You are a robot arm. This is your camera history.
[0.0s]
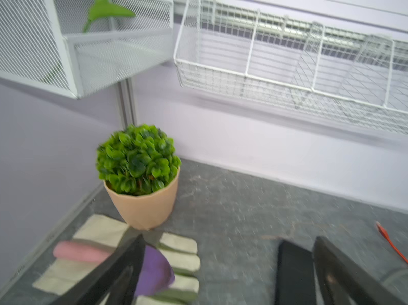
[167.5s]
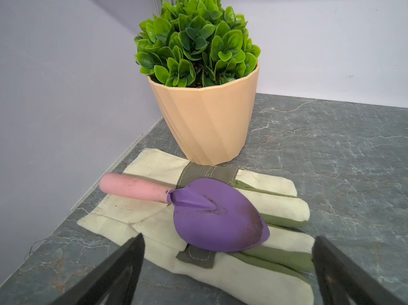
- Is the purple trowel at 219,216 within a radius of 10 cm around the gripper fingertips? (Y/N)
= Y.
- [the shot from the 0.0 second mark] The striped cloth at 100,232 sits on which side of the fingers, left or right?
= left
